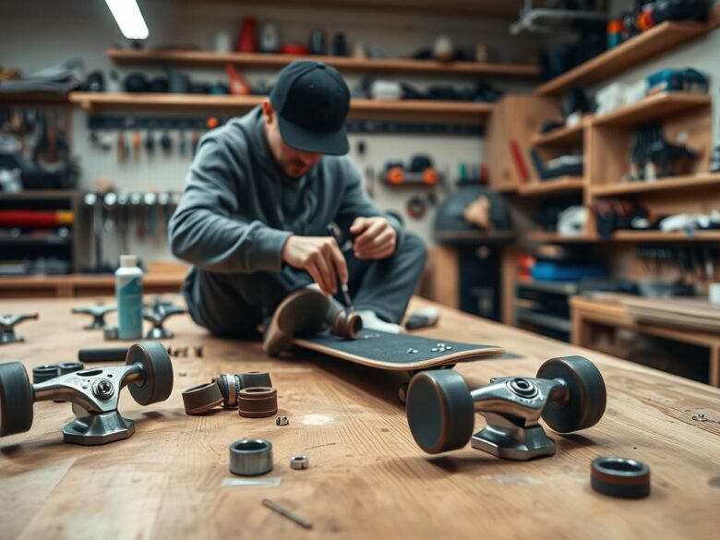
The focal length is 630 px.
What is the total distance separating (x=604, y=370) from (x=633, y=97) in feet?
8.19

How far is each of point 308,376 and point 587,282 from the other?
8.82ft

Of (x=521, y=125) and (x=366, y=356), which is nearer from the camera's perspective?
(x=366, y=356)

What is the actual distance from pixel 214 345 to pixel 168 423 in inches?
32.0

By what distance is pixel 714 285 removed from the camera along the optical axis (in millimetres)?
2652

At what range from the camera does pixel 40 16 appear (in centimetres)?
453

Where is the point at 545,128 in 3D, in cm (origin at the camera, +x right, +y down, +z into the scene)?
(130, -99, 443)

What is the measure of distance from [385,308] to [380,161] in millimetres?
3262

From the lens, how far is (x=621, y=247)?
3960 millimetres

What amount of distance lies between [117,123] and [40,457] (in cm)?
418

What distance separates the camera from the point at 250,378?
1212mm

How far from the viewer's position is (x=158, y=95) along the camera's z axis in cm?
435

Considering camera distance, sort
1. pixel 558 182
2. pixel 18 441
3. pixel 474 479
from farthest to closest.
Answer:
pixel 558 182
pixel 18 441
pixel 474 479

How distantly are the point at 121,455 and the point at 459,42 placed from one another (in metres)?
4.85

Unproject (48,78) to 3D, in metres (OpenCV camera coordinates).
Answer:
(-2.09, -1.29, 4.22)

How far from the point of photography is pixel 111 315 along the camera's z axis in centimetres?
261

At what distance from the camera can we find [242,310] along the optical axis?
1.94 m

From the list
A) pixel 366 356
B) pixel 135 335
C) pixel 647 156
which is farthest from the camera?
pixel 647 156

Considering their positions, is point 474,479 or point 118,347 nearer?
point 474,479

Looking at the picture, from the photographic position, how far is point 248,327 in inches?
79.3

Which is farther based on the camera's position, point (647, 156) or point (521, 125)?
point (521, 125)

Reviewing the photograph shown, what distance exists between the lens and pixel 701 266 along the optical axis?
321cm

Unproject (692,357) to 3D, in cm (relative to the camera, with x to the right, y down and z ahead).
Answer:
(163, 43, 310)
